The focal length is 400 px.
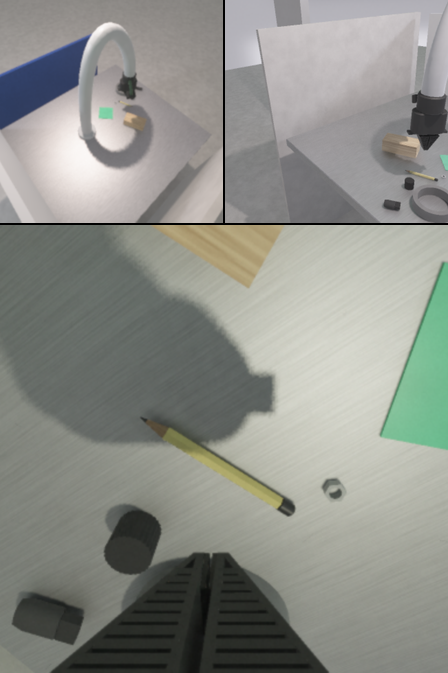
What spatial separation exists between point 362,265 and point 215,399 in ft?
0.272

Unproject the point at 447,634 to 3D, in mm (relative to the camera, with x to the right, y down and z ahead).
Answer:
(136, 112, 237)

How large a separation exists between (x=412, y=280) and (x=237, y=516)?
13.6cm

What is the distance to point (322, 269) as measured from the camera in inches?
6.29

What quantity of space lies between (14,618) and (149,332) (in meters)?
0.184

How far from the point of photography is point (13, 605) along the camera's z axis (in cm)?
25.0

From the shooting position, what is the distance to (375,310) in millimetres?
165

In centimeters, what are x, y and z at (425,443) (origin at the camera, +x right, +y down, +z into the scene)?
(9.5, -0.3, 18.5)

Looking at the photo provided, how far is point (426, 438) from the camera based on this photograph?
0.604 feet

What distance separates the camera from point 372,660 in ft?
0.822

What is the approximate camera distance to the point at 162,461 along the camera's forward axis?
0.201 m

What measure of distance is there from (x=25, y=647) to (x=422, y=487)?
0.265m

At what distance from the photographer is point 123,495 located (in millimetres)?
211

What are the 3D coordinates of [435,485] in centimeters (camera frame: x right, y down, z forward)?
(10.6, 1.8, 19.6)

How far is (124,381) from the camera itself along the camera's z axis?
185 mm

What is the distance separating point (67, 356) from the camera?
18.2cm

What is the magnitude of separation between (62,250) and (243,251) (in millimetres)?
84
